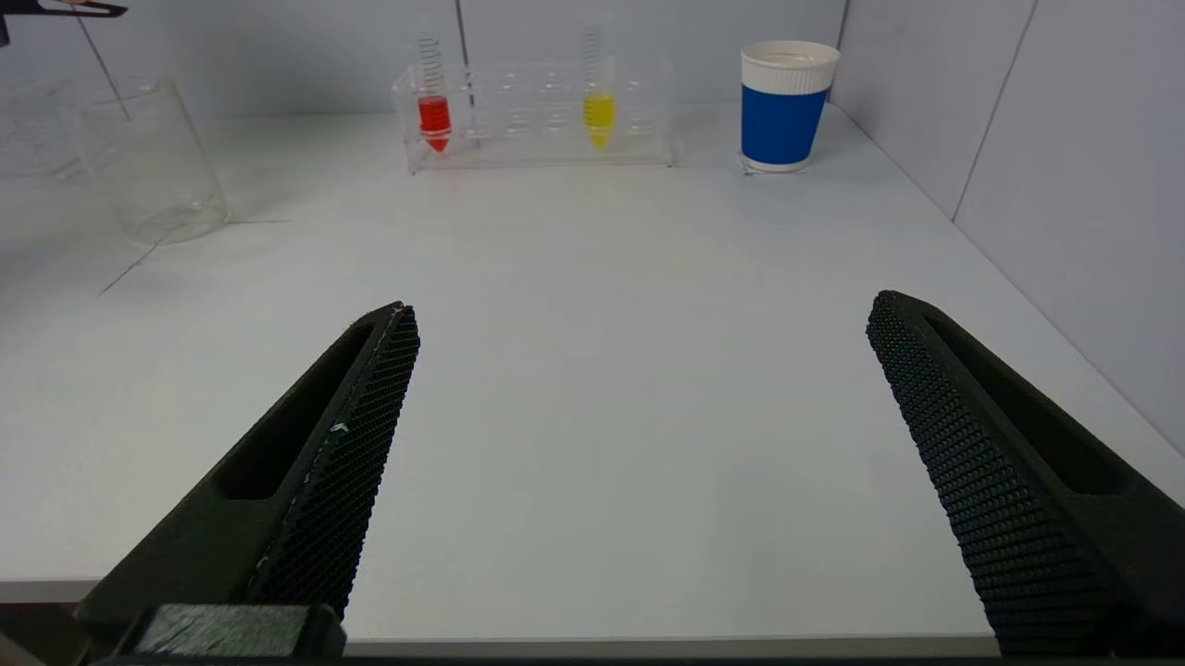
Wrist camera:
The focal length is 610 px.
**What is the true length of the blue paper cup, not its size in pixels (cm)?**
11.1 cm

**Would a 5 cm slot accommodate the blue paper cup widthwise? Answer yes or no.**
no

